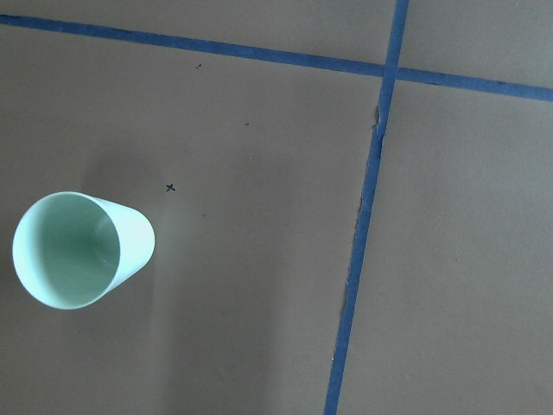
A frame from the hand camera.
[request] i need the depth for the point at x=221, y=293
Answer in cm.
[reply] Approximately 34 centimeters.
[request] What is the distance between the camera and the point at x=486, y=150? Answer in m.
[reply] Approximately 0.32 meters.
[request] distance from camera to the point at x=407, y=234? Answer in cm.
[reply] Approximately 33 centimeters.
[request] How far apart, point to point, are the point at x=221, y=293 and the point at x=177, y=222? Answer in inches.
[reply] Approximately 3 inches.
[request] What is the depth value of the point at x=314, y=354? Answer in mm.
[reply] Approximately 331 millimeters.
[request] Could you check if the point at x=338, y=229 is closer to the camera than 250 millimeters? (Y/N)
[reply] N.
